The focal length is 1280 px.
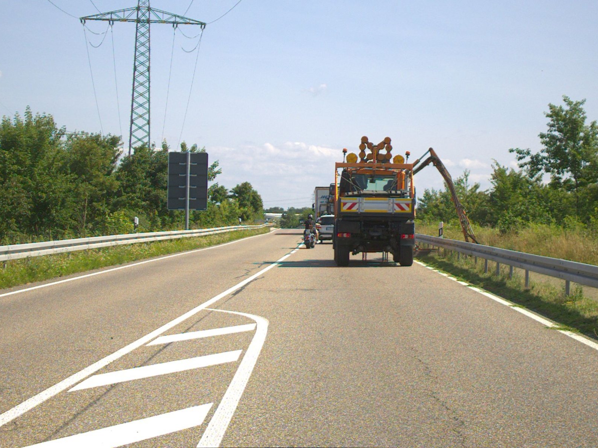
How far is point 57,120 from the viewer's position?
58.2 meters

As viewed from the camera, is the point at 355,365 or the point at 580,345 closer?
the point at 355,365

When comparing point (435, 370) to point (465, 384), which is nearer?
point (465, 384)

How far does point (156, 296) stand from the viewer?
22.5 metres

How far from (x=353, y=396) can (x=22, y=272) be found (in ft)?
52.6

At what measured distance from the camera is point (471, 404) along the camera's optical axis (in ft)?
33.3

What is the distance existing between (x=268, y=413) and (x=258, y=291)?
1458 cm

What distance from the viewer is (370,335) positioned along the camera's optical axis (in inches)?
623

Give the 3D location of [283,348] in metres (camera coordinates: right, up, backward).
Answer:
(-0.17, -1.37, -14.13)

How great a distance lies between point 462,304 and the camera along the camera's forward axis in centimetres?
2116

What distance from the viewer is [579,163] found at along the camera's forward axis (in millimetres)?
56378

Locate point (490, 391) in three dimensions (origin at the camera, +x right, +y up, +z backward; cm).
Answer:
(165, -143, -1104)

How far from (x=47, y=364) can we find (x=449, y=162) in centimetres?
3067

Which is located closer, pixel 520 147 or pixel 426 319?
pixel 426 319

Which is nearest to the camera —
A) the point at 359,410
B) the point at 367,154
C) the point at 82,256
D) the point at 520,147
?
the point at 359,410

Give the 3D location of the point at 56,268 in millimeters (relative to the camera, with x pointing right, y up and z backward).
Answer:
(-5266, -960, -27757)

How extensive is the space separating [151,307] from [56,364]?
734 centimetres

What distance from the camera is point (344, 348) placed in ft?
46.6

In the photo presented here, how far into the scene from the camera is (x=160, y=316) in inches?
725

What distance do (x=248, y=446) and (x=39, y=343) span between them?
21.8 feet

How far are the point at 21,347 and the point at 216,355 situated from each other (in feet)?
7.34

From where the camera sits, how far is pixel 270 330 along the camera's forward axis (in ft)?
53.7

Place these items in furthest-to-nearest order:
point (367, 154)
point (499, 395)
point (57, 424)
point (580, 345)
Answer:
point (367, 154) > point (580, 345) > point (499, 395) > point (57, 424)
